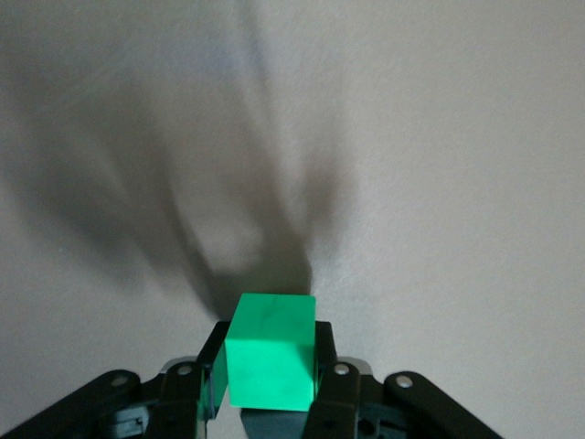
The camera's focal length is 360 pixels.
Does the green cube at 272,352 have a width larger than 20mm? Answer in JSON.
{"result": true}

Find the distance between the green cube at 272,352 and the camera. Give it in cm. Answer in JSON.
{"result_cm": 13.0}

